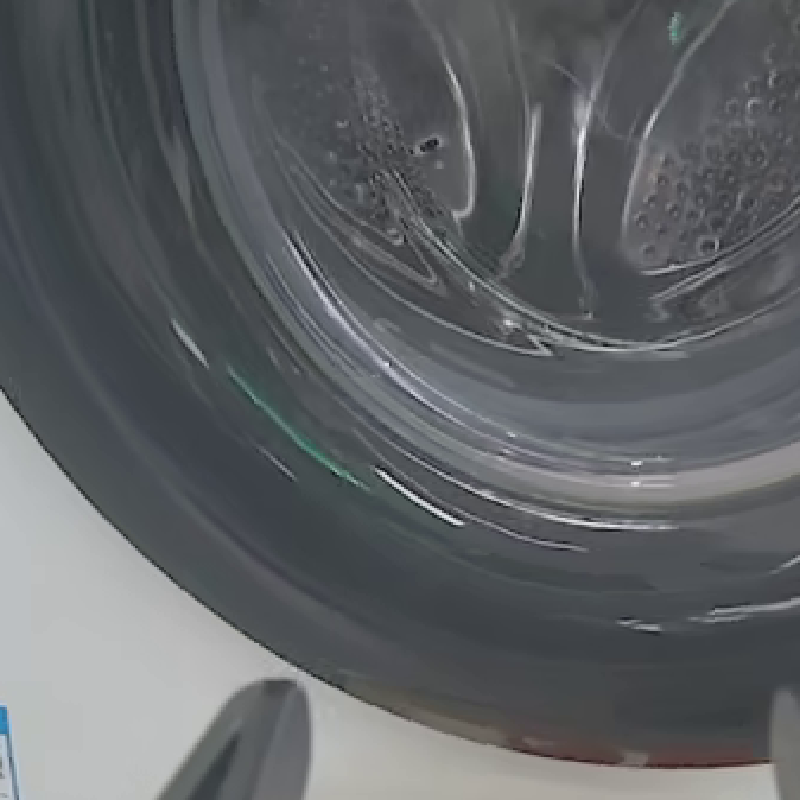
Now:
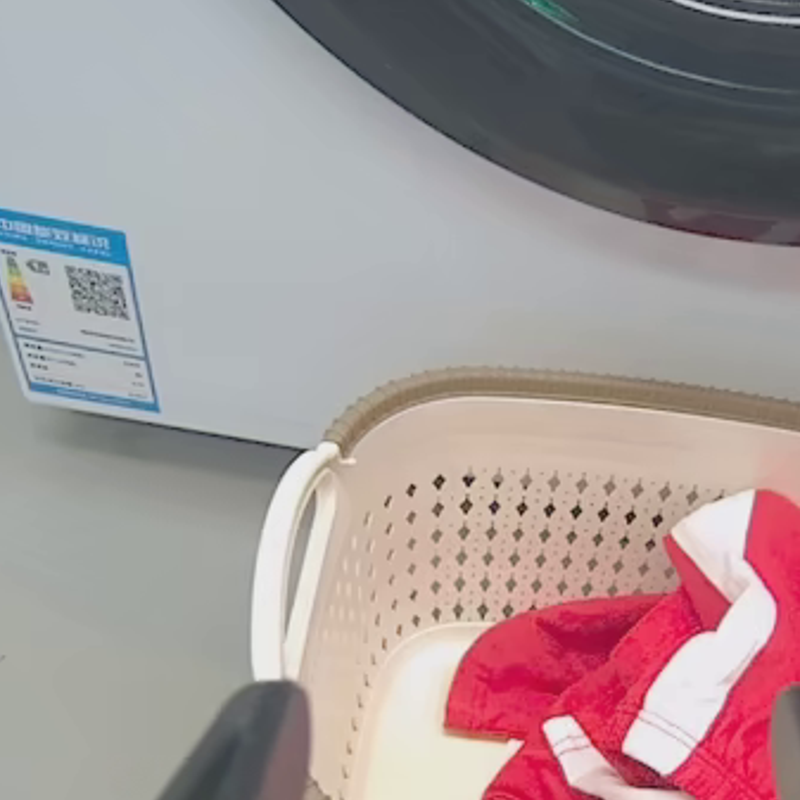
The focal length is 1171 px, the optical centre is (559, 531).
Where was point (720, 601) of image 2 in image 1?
out of view
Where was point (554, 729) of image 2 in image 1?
out of view
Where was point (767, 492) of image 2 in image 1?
out of view
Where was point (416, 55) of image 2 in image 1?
[285, 567]
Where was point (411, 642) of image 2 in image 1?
out of view
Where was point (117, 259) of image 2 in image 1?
out of view
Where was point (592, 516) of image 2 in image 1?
out of view
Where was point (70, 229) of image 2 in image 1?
out of view
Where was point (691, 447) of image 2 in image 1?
out of view
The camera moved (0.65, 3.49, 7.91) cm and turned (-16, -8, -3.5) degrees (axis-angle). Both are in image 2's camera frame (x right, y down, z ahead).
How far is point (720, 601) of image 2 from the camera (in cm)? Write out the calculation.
Match in image 1: out of view, so can't triangulate
Estimated depth ~ 43.9 cm
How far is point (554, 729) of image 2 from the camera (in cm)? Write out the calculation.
Match in image 1: out of view, so can't triangulate
Estimated depth ~ 45.5 cm
